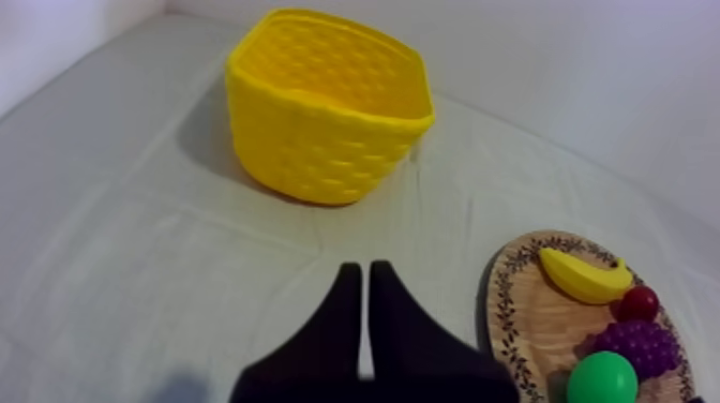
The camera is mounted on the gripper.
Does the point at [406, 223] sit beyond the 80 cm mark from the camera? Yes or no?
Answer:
no
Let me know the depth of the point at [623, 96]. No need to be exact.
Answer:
Around 62 cm.
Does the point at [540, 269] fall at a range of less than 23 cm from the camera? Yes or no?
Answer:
no
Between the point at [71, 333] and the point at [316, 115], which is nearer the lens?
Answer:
It looks like the point at [71, 333] is nearer.
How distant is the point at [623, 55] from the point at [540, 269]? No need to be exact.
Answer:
approx 44 cm
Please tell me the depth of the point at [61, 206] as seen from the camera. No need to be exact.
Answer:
Its depth is about 31 cm.
